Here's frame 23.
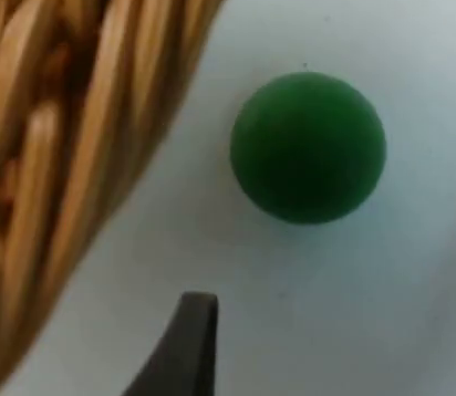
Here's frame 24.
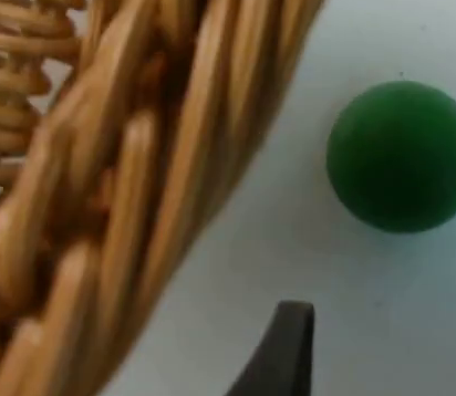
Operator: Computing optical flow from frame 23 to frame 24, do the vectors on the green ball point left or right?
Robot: Right.
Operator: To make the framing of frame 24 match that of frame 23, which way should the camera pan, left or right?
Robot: Right.
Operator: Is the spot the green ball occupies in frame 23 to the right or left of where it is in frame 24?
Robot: Left.
